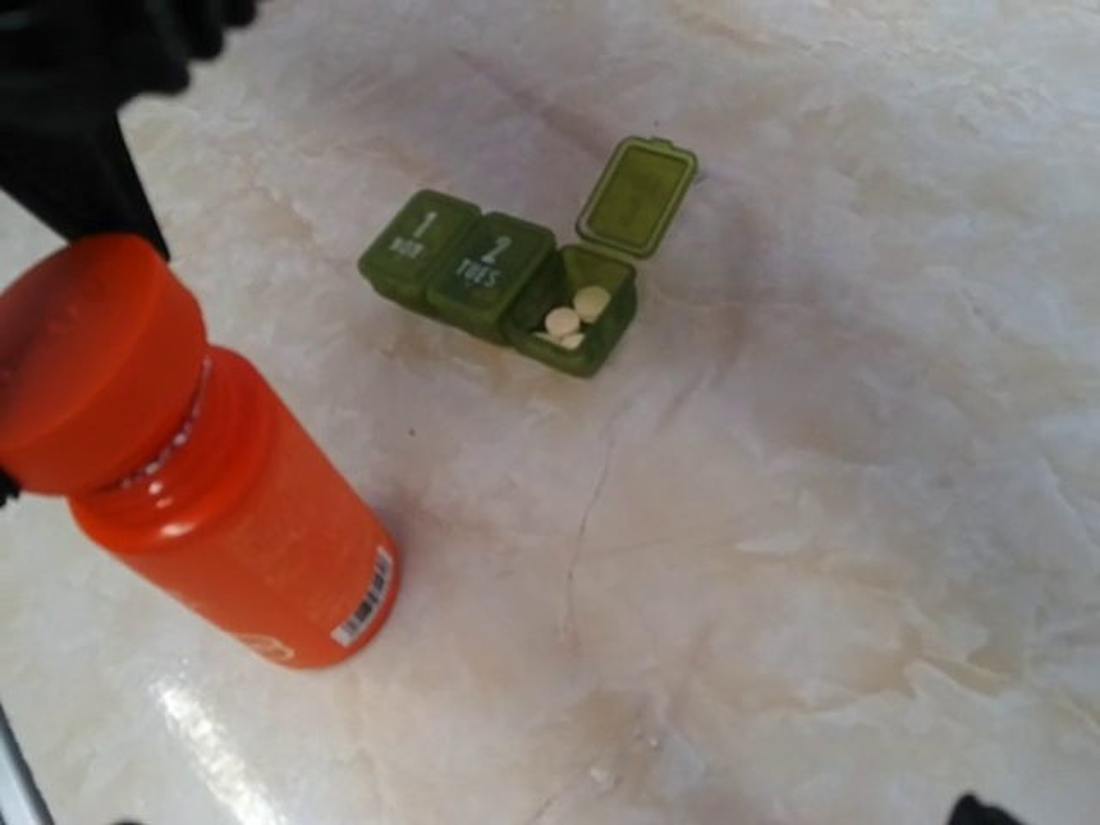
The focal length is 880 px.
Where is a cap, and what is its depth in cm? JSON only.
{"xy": [100, 327], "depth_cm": 14.5}
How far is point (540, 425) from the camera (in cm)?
26.8
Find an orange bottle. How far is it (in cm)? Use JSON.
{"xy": [177, 456], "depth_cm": 16.2}
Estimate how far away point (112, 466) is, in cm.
14.6
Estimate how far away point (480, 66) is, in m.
0.37
